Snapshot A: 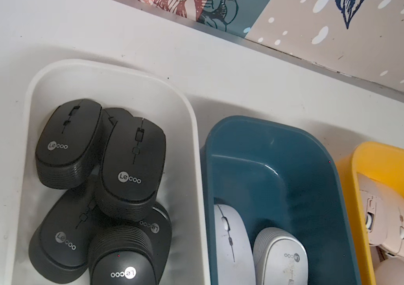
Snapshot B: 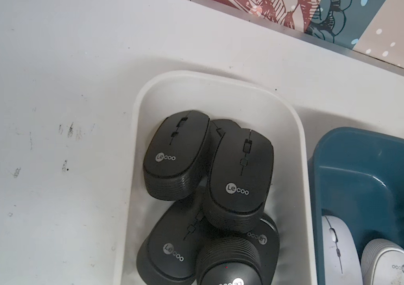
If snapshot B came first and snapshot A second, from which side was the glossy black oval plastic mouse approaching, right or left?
right
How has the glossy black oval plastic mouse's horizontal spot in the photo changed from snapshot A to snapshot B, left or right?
right
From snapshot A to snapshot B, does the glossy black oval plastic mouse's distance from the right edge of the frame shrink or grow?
shrink
